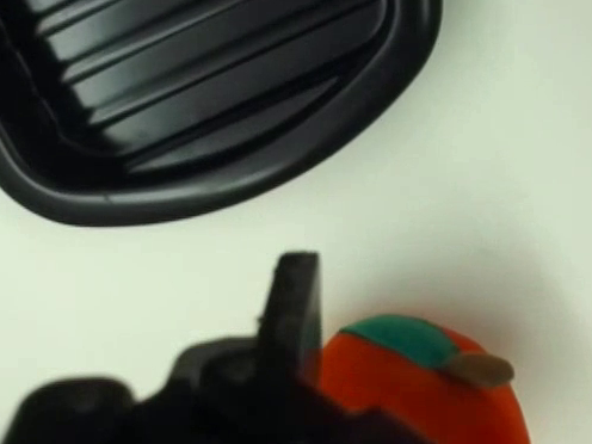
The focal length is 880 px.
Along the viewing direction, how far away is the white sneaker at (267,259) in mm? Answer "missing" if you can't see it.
missing
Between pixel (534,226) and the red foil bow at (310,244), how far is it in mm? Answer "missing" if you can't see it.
missing
depth check: pixel (578,331) vs the peach plush toy at (445,401), which is farther
Answer "missing" if you can't see it.
pixel (578,331)
